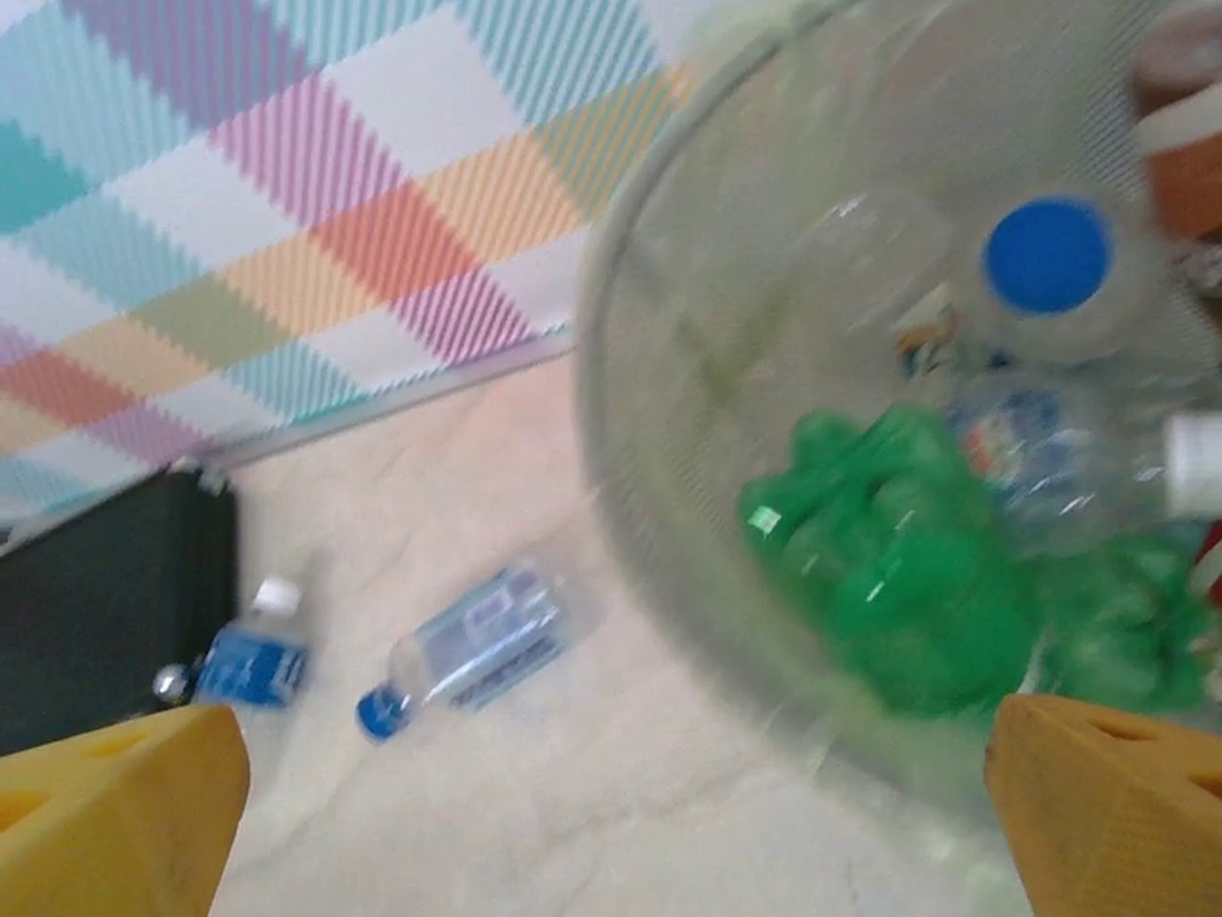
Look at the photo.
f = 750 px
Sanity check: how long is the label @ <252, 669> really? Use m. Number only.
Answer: 0.064
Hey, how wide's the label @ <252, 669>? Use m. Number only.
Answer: 0.045
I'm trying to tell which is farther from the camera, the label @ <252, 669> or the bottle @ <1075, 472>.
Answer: label
